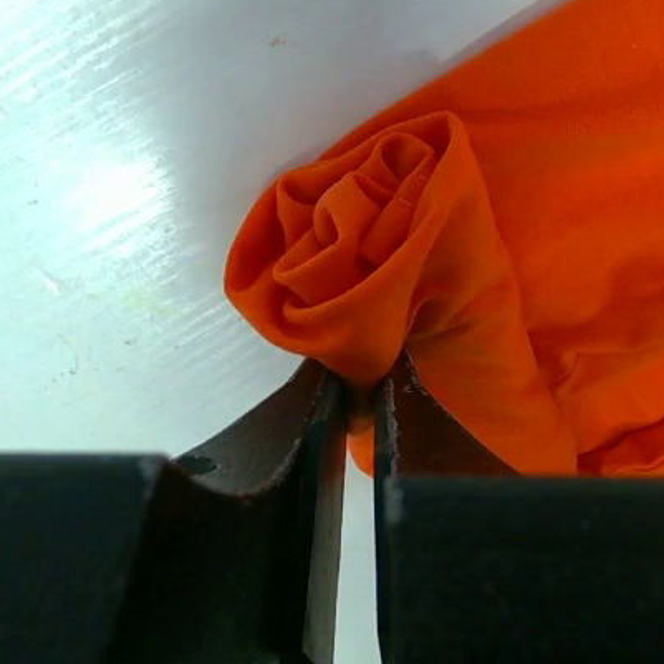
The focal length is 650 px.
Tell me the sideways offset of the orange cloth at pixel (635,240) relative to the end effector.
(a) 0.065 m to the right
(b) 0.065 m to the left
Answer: a
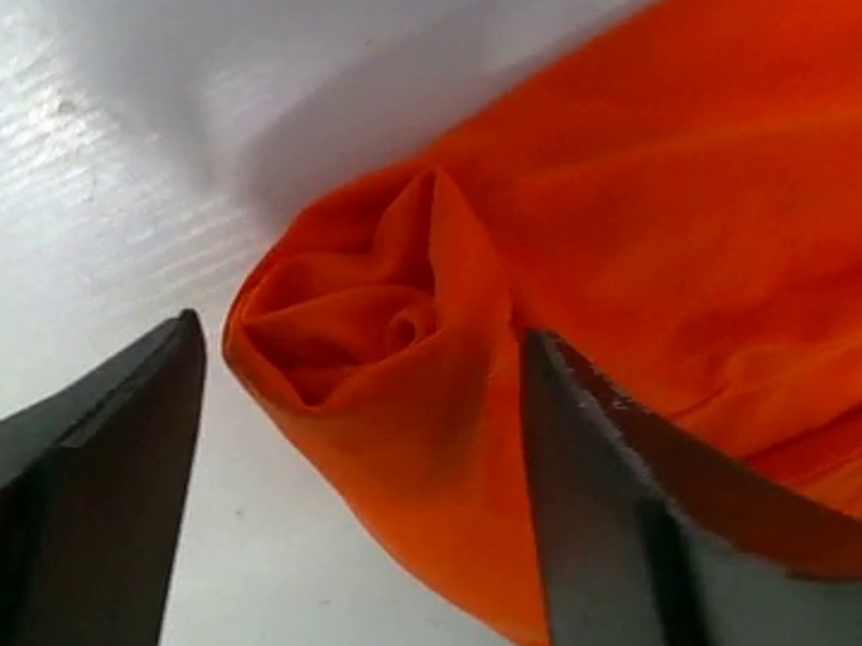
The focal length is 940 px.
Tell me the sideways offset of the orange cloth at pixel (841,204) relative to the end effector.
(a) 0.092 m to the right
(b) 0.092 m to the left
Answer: a
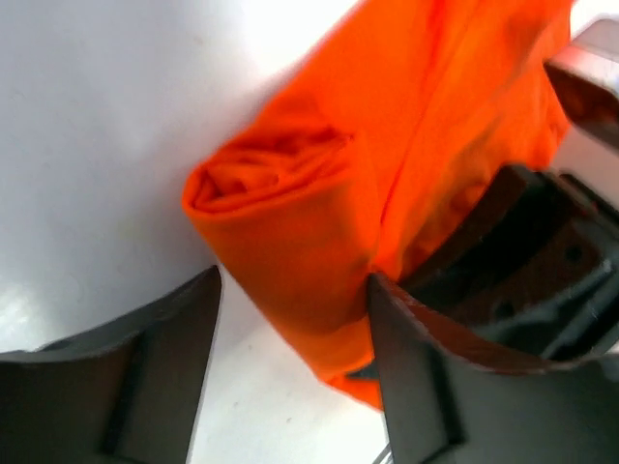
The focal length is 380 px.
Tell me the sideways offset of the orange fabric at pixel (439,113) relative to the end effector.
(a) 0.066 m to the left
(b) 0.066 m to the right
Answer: b
